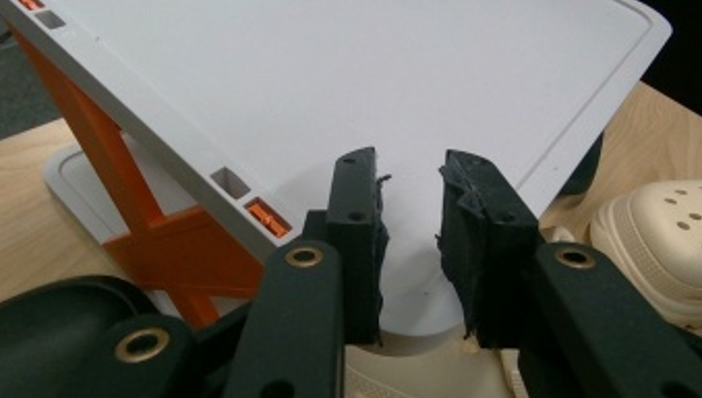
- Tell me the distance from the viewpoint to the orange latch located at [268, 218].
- about 0.093 meters
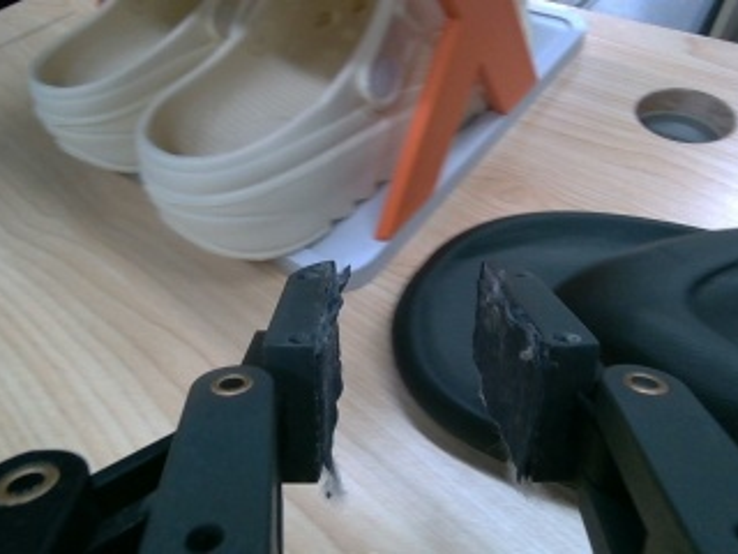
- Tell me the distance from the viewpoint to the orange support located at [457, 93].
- about 0.210 meters
